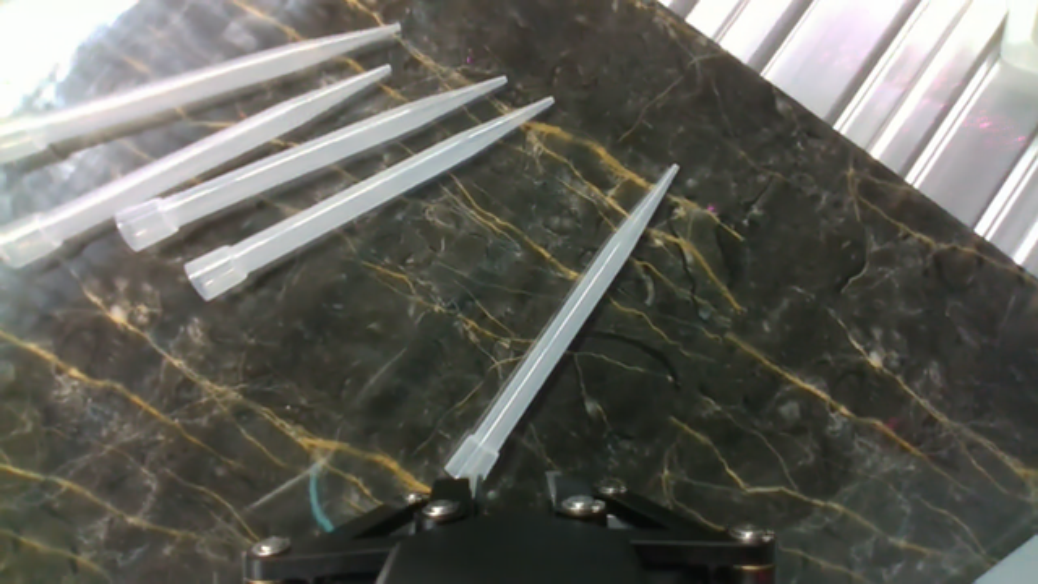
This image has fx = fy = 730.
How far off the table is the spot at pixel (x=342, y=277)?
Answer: Its height is 0.0 in.
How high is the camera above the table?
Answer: The camera is at 11.2 in.
